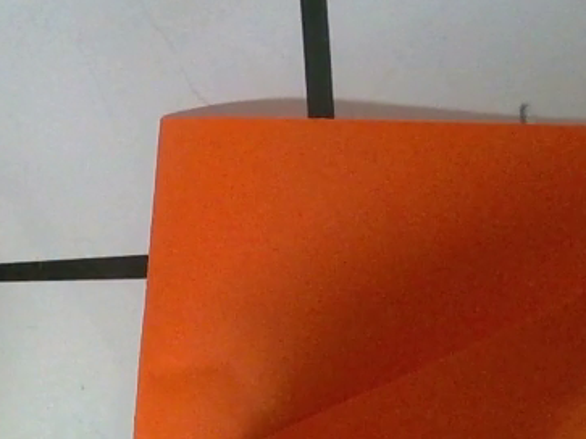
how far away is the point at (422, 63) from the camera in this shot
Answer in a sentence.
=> The depth of the point at (422, 63) is 3.0 inches.
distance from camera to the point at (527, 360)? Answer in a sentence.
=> The depth of the point at (527, 360) is 2.6 inches.
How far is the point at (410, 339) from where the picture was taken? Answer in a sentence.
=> In camera coordinates, the point at (410, 339) has a depth of 2.9 inches.
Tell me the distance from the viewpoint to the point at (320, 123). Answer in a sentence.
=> The camera depth at the point at (320, 123) is 3.3 inches.
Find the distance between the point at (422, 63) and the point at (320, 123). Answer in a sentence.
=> The segment joining the point at (422, 63) and the point at (320, 123) has a length of 0.5 inches.
